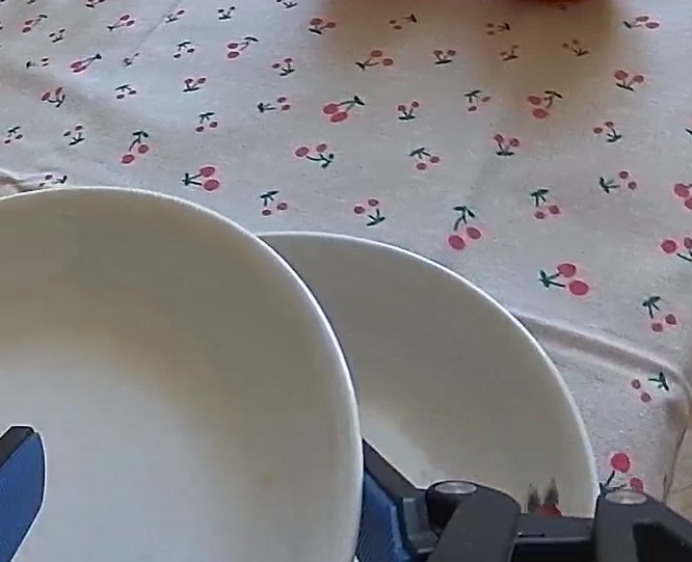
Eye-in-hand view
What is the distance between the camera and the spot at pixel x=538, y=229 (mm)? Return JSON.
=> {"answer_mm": 273}
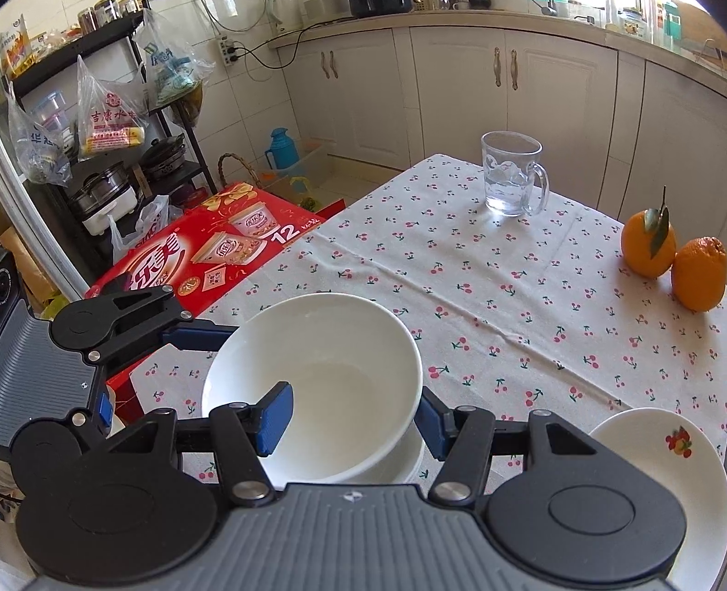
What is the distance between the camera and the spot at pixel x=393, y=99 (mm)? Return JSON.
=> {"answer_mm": 1270}
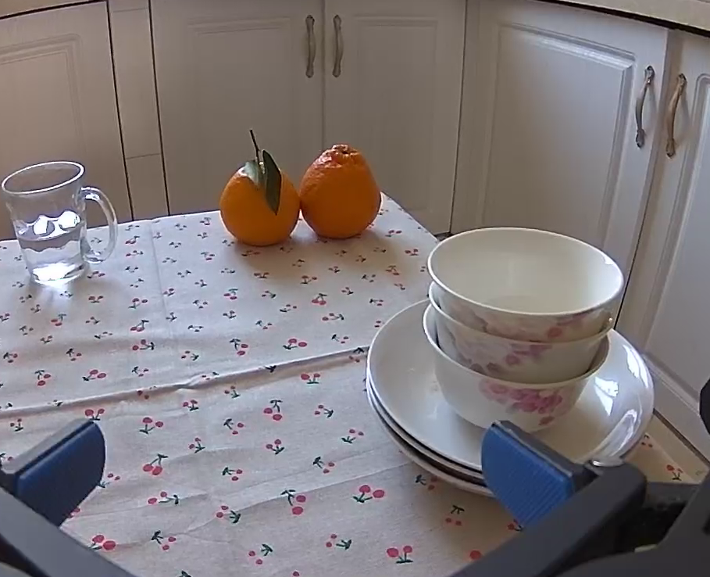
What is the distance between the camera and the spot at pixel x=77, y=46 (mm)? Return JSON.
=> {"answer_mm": 1021}
